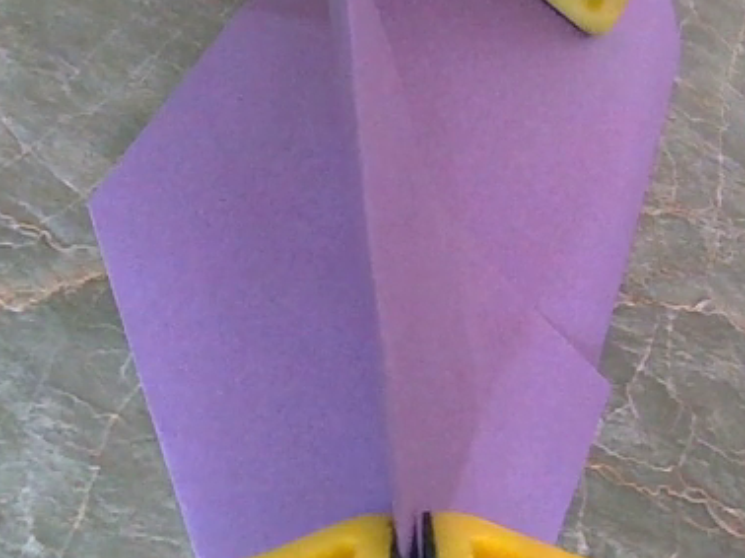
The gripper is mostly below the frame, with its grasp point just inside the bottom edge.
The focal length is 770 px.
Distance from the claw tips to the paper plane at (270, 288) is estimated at 5.5 centimeters.
